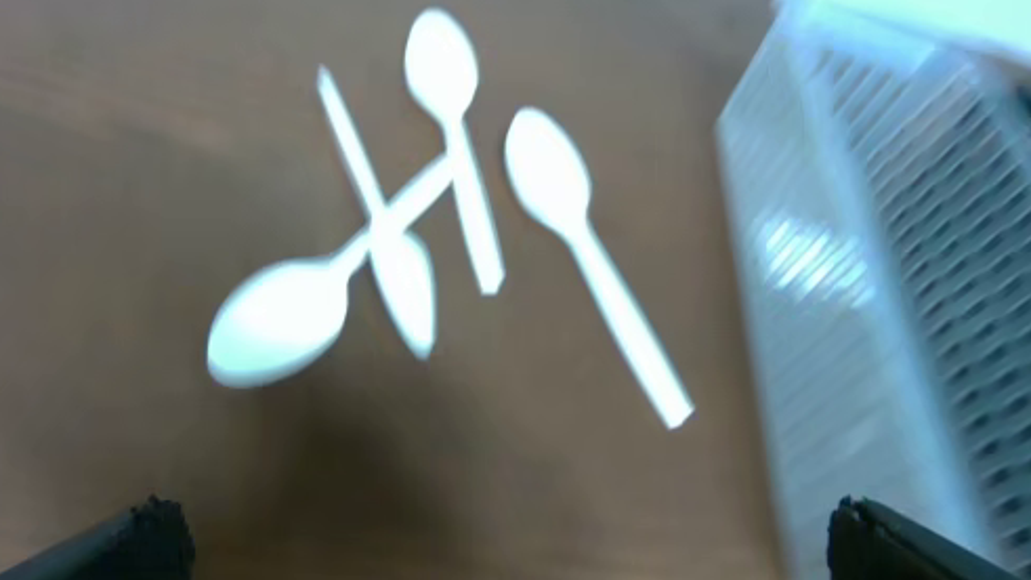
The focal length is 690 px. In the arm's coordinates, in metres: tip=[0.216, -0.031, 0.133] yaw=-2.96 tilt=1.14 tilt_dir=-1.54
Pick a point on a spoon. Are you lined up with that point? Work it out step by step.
Spoon: at (546, 169)
Spot straight below the gripper: below the picture
Error right in the picture: about 0.065 m
Error up in the picture: about 0.234 m
Picture right, in the arm's axes = (cos(yaw), sin(yaw)) = (cos(-2.96), sin(-2.96)) = (-0.984, -0.181)
Picture up, in the arm's axes = (-sin(yaw), cos(yaw)) = (0.181, -0.984)
Move = error right * picture right + error up * picture up = 0.065 * (-0.984, -0.181) + 0.234 * (0.181, -0.984) = (-0.022, -0.242) m
Target = tip + move = (0.216, -0.031) + (-0.022, -0.242) = (0.194, -0.273) m
Length of the move = sqrt((-0.022)^2 + (-0.242)^2) = 0.243 m
Lined up (within 0.02 m)? 0.243 >= 0.02, so no
